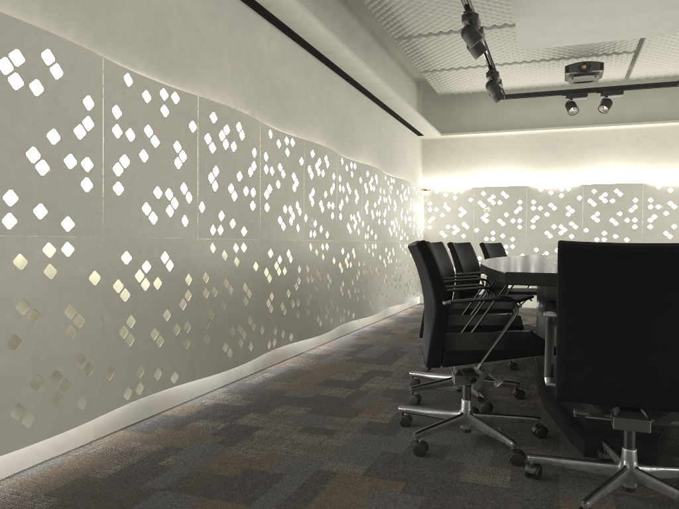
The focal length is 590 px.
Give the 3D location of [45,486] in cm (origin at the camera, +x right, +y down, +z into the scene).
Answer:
(-89, 70, 178)

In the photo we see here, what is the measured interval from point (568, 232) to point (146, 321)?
5387 mm

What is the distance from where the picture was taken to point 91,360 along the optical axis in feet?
6.85

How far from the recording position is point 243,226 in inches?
122

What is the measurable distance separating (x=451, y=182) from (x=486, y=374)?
207 inches

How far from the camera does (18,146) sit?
5.91 ft

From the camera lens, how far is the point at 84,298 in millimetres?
2063

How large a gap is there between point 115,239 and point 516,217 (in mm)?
5424

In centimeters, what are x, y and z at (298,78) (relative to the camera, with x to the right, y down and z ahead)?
(-27, -115, 383)

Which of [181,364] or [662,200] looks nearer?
[181,364]

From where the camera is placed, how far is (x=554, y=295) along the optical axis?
2.52 meters

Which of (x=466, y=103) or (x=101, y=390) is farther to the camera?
(x=466, y=103)

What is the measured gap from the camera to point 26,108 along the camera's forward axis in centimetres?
182

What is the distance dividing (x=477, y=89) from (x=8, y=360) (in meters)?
5.95

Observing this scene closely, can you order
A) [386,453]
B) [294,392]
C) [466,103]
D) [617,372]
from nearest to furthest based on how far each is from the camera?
[617,372], [386,453], [294,392], [466,103]

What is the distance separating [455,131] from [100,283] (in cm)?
573

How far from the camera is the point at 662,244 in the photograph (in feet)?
4.92

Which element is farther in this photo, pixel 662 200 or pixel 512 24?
pixel 662 200

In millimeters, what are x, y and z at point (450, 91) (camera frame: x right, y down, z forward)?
(1274, -1874, 6742)

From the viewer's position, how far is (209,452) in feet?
6.79

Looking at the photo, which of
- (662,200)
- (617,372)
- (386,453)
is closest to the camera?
(617,372)

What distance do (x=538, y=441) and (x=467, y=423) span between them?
0.27 meters

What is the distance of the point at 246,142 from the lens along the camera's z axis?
308 cm
